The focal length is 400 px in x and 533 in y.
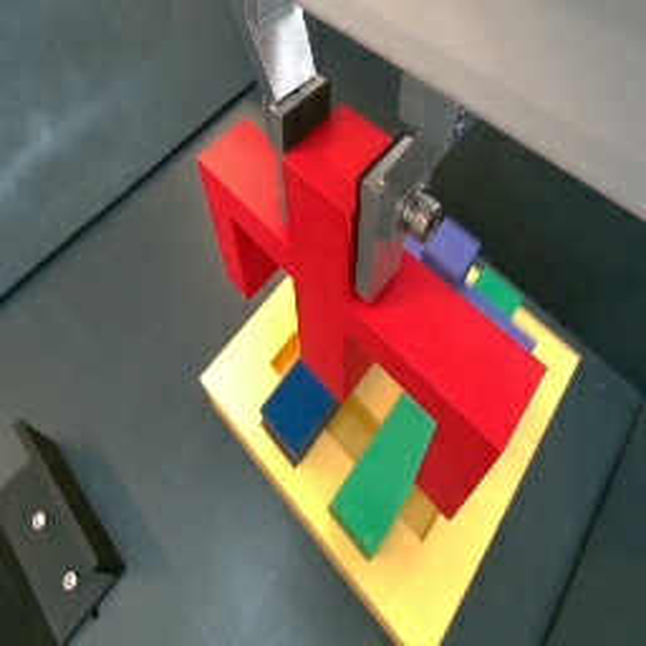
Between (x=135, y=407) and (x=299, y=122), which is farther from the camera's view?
(x=135, y=407)

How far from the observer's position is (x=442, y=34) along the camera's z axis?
0.070m

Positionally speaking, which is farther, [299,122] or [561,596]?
[561,596]

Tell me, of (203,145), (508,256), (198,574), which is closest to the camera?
(198,574)

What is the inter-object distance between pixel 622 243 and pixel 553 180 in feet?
0.227

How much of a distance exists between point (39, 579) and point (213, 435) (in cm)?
15.8

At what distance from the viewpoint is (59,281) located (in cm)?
42.9

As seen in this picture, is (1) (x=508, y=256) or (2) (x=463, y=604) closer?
(2) (x=463, y=604)

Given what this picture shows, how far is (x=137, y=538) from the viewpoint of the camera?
13.14 inches

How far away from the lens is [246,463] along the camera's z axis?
0.358 meters

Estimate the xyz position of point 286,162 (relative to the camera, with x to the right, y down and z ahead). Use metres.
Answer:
(-0.010, -0.040, 0.130)

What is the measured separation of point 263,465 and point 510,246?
0.308 meters

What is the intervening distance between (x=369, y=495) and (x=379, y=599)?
55 millimetres

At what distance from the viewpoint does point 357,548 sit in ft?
0.925

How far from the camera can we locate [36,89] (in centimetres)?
42.0

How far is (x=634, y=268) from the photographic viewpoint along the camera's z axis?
1.107 ft

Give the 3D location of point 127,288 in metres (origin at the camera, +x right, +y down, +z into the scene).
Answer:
(-0.205, -0.027, 0.426)

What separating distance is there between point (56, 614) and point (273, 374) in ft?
0.724

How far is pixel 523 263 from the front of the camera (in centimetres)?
41.6

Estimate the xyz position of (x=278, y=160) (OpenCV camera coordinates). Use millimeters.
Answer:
(-13, -42, 135)

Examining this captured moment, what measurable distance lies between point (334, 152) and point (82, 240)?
1.385 feet

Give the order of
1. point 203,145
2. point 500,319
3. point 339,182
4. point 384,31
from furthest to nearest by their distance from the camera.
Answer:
point 203,145, point 500,319, point 339,182, point 384,31

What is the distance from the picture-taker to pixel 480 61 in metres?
0.068
